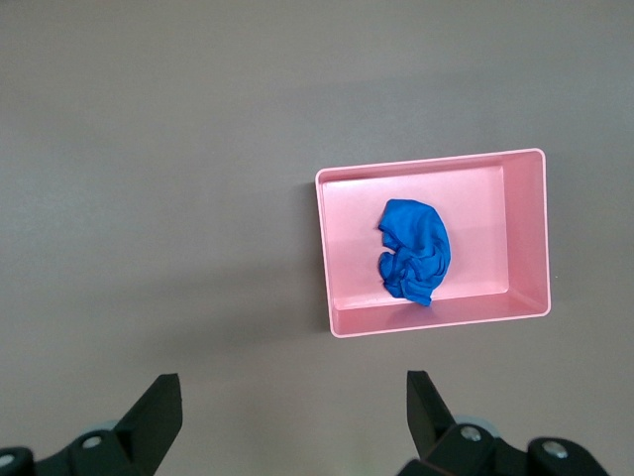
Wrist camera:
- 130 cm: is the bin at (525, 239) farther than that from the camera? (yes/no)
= no
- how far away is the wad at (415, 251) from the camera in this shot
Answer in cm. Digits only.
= 61.1
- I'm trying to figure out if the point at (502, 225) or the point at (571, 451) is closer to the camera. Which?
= point at (571, 451)
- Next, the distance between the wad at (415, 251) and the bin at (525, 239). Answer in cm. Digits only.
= 16.9
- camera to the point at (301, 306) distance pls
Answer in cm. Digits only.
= 65.4
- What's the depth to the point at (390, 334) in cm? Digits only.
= 66.1
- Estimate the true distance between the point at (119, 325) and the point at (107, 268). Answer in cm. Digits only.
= 10.1
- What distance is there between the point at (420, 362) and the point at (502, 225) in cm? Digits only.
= 27.3
